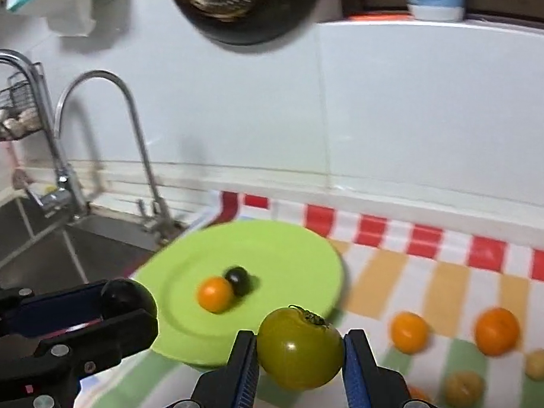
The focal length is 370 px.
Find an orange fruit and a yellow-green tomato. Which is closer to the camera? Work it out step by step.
Orange fruit: pixel (497, 325), depth ≈ 25.5 cm
Yellow-green tomato: pixel (299, 349), depth ≈ 10.9 cm
Comparison: 10.9 < 25.5
Answer: yellow-green tomato
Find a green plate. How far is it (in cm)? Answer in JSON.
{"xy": [293, 266], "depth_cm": 38.8}
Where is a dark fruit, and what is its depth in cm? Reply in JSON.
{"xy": [236, 277], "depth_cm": 35.0}
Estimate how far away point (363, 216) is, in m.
0.434
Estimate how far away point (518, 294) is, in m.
0.320
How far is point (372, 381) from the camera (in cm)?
9.0
